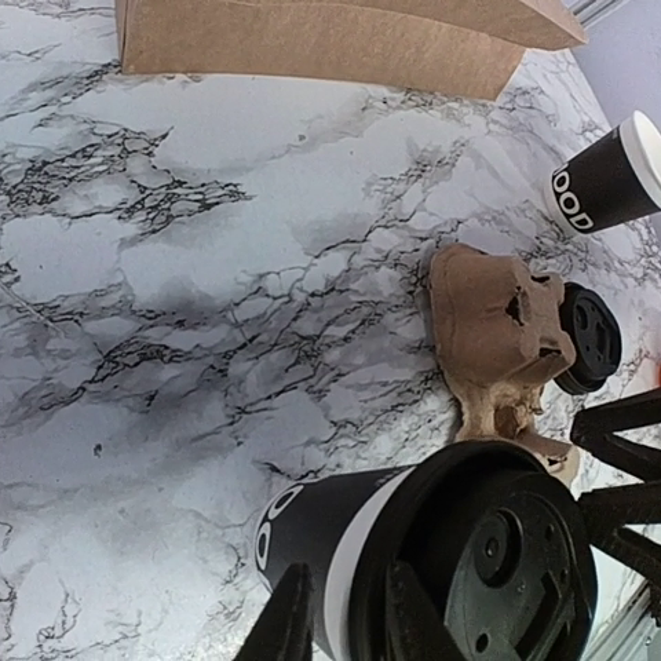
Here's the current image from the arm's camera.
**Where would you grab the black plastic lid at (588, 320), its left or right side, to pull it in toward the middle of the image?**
left

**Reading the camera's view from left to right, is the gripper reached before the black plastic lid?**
yes

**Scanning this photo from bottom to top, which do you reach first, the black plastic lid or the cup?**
the black plastic lid

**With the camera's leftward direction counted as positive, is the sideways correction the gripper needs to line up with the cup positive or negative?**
negative

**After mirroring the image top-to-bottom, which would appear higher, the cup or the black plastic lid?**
the black plastic lid

